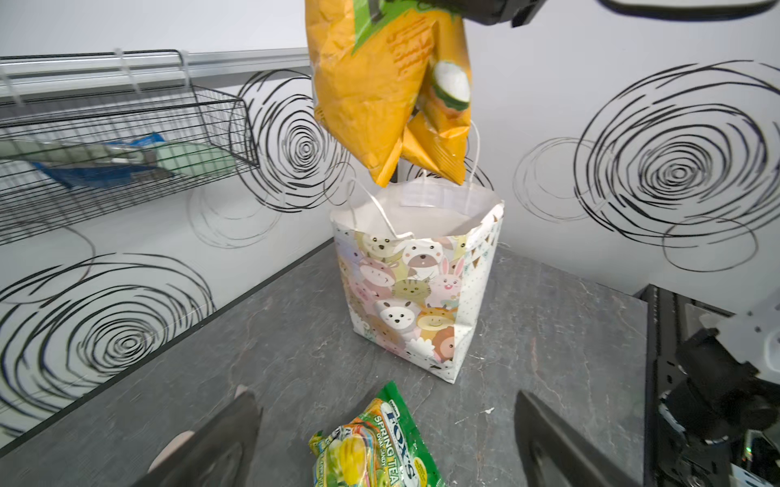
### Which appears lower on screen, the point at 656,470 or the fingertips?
the point at 656,470

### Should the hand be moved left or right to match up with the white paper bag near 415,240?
right

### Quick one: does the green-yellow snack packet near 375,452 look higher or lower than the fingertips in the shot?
lower

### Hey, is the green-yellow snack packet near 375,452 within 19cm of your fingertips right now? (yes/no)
no

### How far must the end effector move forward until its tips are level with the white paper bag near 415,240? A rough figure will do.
0.23m

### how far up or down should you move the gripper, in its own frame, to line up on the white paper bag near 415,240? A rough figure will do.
down: 0.05m

